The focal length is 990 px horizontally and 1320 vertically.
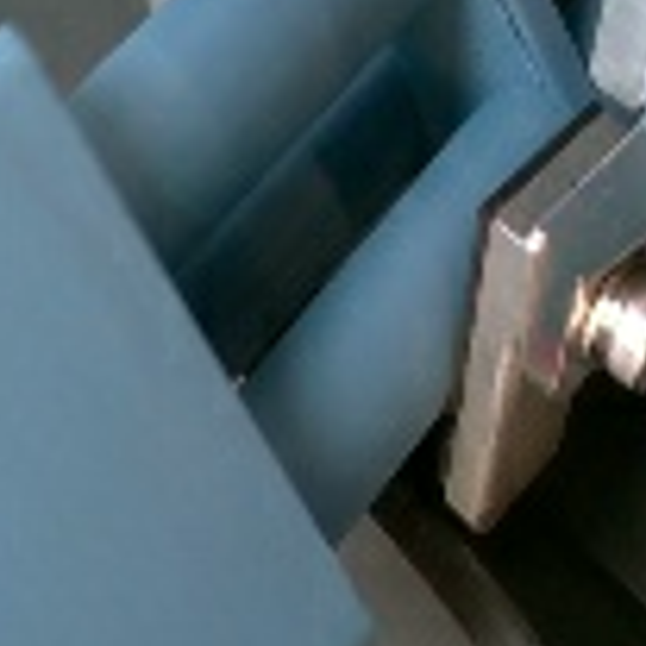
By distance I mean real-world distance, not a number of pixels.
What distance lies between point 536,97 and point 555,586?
0.176 feet

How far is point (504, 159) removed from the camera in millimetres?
136

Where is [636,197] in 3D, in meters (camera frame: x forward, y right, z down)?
(0.118, 0.036, -0.011)

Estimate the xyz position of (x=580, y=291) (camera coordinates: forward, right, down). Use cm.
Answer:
(11.8, 3.0, -0.2)

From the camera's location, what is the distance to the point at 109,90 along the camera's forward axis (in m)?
0.113

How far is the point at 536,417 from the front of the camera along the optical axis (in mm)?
131

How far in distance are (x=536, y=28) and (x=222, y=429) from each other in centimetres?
6.4

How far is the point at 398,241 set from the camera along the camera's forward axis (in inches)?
5.12

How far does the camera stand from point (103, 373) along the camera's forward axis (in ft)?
0.327

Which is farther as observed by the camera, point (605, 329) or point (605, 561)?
point (605, 561)

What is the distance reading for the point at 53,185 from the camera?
97mm

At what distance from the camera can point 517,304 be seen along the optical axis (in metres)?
0.116

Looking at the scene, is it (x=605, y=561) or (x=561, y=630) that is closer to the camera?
(x=561, y=630)

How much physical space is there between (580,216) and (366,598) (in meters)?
0.110

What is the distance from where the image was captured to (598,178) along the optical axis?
0.378 feet

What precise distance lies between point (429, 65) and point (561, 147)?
38 mm

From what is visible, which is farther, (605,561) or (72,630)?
(605,561)

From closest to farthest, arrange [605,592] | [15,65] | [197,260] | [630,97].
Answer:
[15,65] → [630,97] → [197,260] → [605,592]

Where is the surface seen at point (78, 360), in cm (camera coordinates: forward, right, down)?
(9.8, -2.4, 0.3)

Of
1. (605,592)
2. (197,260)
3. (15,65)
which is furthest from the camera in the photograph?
(605,592)

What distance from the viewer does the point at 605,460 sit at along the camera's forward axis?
17.7cm

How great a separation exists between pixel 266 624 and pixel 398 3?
0.064m
